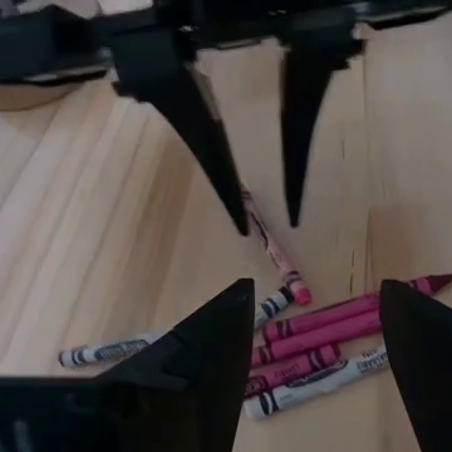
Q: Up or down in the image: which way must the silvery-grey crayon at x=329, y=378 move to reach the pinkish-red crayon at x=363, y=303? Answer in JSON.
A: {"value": "up"}
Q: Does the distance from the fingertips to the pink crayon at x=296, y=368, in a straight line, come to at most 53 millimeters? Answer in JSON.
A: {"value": false}
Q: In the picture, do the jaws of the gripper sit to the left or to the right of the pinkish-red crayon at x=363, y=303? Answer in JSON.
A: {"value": "left"}
